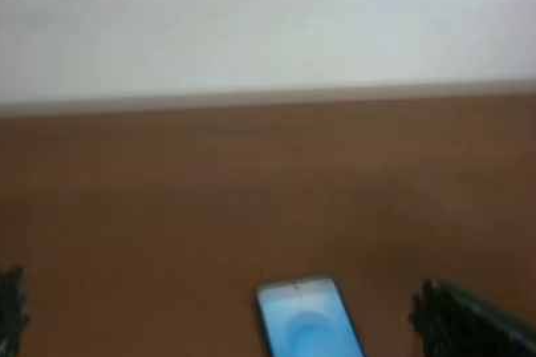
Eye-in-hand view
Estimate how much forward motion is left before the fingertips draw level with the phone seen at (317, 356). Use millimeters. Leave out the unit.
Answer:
169
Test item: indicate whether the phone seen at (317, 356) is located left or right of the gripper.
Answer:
right
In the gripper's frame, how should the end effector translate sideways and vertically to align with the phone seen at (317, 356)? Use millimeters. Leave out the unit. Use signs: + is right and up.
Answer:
73, -235
